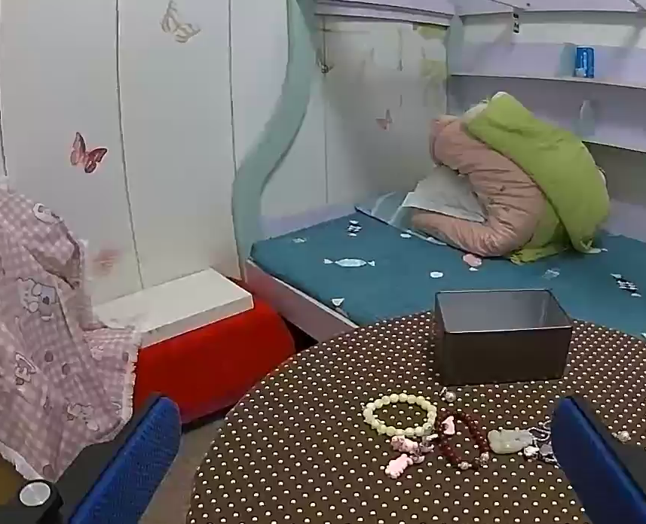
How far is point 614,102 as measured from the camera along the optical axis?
1450 mm

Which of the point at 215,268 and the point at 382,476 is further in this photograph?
the point at 215,268

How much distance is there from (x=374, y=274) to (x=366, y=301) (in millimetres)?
177

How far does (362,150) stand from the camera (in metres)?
1.915

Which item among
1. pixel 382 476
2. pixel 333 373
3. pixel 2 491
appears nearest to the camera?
pixel 382 476

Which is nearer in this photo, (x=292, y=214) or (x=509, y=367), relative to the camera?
(x=509, y=367)

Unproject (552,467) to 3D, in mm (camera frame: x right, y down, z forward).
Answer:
(197, 181, 340)

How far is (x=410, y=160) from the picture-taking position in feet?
6.812

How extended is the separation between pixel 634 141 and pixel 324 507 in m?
1.739

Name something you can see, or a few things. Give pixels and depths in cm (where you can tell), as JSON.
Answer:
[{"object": "dark open box", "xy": [502, 336], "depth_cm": 44.1}, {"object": "cream bead bracelet", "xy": [400, 412]}, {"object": "dark red bead bracelet", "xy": [460, 439]}, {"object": "pale jade pendant", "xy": [509, 441], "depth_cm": 37.1}]

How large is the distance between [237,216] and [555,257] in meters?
1.140

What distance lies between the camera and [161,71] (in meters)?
1.355

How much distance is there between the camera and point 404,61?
1900 millimetres

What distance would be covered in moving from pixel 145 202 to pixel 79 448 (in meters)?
0.912

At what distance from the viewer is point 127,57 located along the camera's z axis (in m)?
1.274

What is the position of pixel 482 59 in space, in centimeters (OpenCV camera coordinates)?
(73.2, -96.0, 193.0)

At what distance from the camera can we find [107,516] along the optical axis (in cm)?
7.5

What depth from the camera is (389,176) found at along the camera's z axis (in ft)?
6.663
